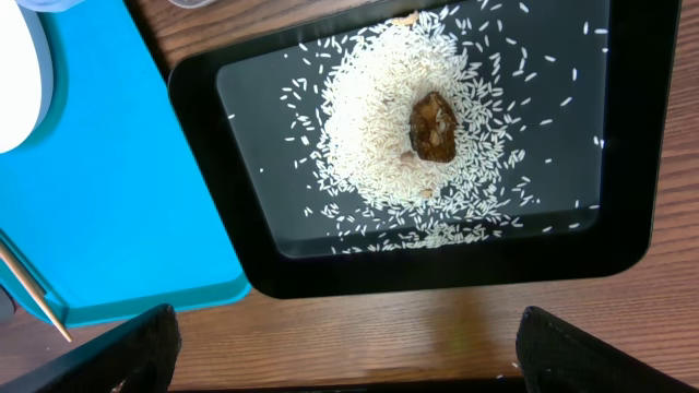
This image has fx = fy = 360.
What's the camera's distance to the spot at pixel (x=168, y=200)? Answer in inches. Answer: The depth is 12.1 inches.
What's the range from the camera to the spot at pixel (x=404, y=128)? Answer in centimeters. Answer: Around 24.0 centimeters.
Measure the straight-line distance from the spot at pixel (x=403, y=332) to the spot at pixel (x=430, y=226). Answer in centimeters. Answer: I'd say 11.8 centimeters.
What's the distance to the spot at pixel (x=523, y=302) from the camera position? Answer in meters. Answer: 0.289 meters, roughly.
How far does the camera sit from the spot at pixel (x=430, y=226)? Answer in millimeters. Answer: Maybe 272 millimeters.
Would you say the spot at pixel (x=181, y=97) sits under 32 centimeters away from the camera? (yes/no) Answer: yes
